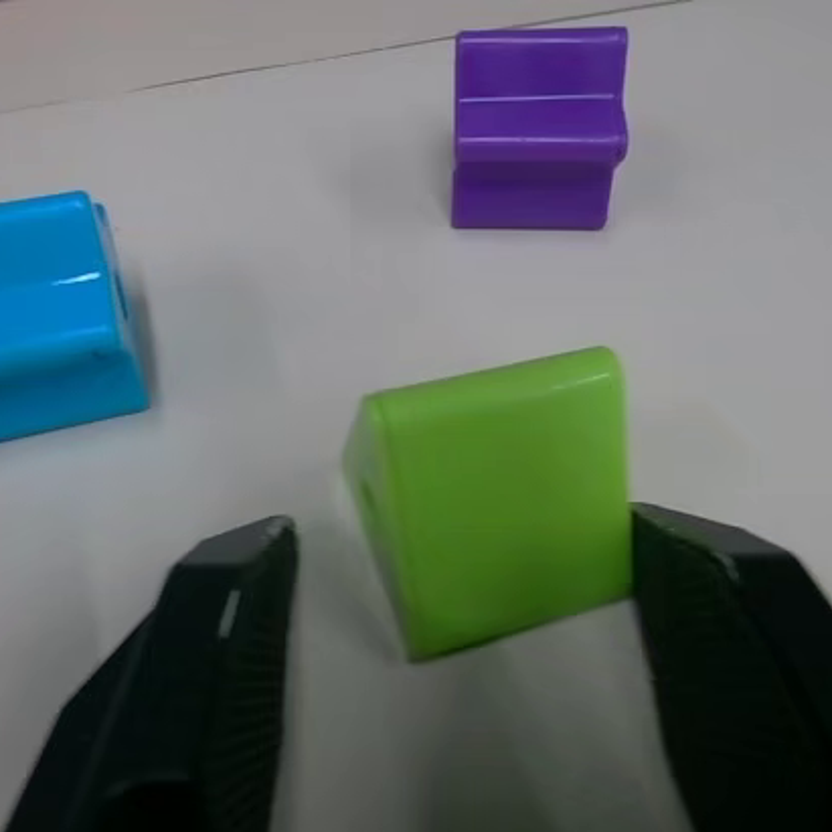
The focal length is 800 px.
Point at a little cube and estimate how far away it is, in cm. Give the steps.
Position in the image: (494, 498)
Edge pixels: (474, 374), (527, 630)
Apparent size = sqrt((527 - 474)^2 + (630 - 374)^2) = 261 px
Real size: about 3.2 cm
Depth = focal length * real size / apparent size = 800 * 3.2 / 261 = 9.8 cm
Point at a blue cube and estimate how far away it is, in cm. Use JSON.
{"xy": [5, 316], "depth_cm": 11.0}
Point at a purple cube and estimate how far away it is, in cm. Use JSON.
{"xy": [539, 126], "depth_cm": 13.9}
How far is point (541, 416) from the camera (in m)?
0.089
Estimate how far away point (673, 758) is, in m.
0.086
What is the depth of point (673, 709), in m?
0.088
